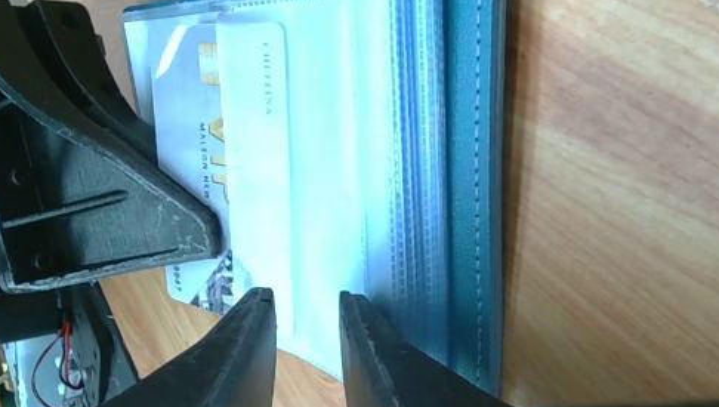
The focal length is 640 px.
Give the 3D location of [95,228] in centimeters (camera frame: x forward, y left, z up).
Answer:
(20.1, 8.6, -0.8)

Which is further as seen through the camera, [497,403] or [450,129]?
[450,129]

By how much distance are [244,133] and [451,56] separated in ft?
0.221

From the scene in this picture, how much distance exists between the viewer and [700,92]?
0.095m

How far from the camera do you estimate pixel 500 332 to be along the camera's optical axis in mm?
129

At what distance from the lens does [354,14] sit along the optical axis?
13.4 cm

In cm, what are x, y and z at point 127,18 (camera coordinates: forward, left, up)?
(20.6, 7.6, 6.1)

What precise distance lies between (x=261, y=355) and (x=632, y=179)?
71mm

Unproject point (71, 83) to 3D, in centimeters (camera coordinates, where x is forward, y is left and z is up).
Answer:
(21.3, 9.9, 4.1)

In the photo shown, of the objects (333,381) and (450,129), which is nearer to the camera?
(450,129)

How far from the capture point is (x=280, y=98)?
0.157 m

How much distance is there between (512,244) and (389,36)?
0.156 feet

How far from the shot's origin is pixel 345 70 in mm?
139

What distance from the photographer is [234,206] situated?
17.6 cm

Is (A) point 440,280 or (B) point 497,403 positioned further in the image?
(A) point 440,280

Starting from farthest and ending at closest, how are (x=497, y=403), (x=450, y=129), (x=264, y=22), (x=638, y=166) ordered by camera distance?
(x=264, y=22) > (x=450, y=129) > (x=638, y=166) > (x=497, y=403)

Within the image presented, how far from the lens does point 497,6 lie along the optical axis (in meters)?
0.116

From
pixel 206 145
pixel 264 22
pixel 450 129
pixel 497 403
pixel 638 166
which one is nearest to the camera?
pixel 497 403

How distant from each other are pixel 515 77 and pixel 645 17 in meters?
0.026

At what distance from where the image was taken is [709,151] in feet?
0.309

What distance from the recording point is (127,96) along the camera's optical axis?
12.35 inches

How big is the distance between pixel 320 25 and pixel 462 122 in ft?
0.139

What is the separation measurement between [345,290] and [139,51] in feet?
0.365
